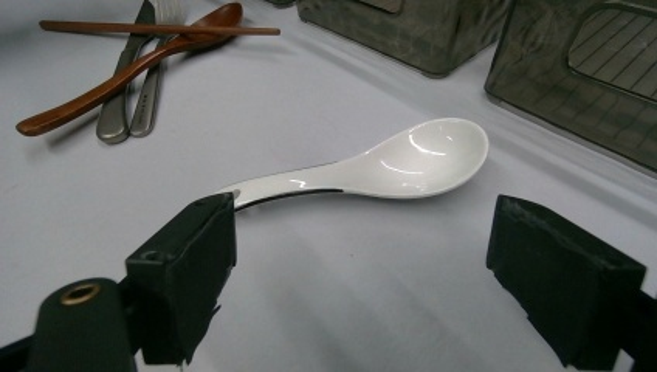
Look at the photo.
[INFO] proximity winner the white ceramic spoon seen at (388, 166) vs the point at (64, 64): The white ceramic spoon seen at (388, 166)
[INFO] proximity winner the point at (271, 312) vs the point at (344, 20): The point at (271, 312)
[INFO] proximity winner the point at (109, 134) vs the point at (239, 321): The point at (239, 321)
